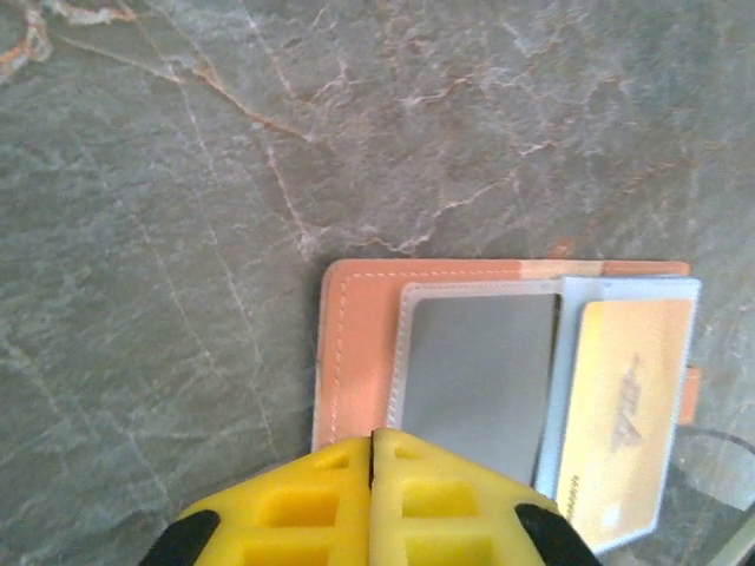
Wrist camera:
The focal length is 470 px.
1. The gold card near (632, 341) is fixed in place; which horizontal direction should the grey card near (478, 353) be shifted to reach it?
right
2. Does the gripper overshoot the grey card near (478, 353) with its fingertips when it advances 1 centimetre in its pointing direction? Yes or no?
no
